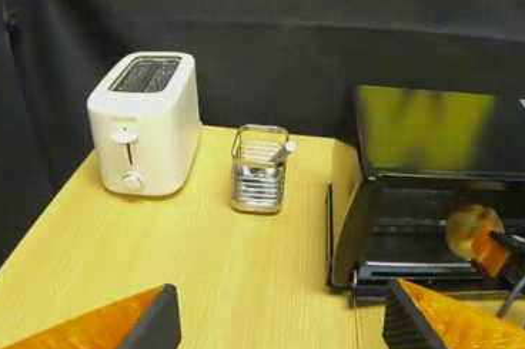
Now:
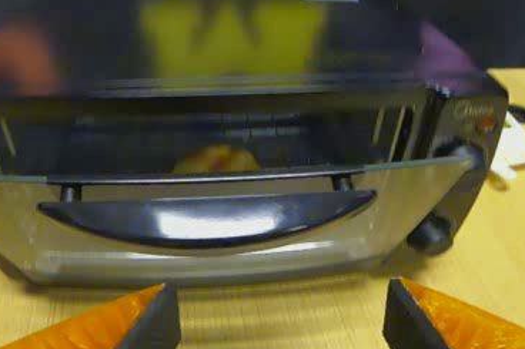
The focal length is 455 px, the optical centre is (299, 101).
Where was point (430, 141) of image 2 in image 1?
out of view
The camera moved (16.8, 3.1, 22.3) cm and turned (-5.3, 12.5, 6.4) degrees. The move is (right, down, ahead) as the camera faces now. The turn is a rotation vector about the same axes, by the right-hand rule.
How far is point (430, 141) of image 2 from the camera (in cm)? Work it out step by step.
Match in image 1: out of view, so can't triangulate
Estimated depth ≈ 25.0 cm
